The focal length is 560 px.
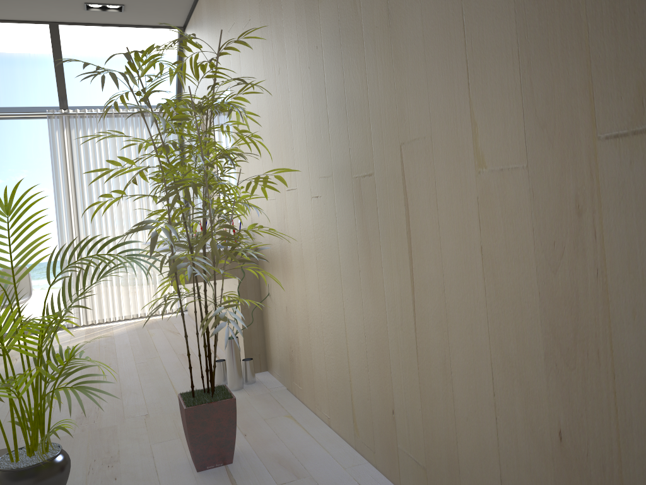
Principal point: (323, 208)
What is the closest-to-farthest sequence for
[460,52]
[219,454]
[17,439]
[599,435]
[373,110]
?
[599,435], [460,52], [373,110], [219,454], [17,439]

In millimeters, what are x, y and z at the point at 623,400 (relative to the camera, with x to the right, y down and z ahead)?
(567, 360, 1054)

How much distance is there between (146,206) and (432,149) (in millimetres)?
4562

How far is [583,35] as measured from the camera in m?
1.07

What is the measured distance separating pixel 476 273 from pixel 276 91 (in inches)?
67.9

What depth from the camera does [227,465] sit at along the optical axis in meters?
2.22

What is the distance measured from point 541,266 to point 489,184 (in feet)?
0.80

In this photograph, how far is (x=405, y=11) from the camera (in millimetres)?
1649

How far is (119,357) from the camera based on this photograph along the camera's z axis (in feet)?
13.5

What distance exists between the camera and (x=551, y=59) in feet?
3.77

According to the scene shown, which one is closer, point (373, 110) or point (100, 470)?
point (373, 110)

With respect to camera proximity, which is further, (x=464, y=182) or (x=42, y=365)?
(x=42, y=365)

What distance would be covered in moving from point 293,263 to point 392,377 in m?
1.02

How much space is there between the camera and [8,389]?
187 cm

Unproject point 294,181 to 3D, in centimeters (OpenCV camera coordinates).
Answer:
(-14, -13, 269)

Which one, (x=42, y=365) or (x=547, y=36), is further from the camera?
(x=42, y=365)

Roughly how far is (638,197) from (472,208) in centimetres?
47

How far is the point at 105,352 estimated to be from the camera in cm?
433

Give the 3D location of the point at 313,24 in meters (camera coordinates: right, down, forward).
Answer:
(-0.04, -0.76, 2.31)

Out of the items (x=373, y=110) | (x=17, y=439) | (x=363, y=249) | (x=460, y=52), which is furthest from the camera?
(x=17, y=439)

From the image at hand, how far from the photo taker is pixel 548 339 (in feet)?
4.01

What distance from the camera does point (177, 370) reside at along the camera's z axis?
364 centimetres

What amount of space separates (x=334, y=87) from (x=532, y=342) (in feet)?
4.16
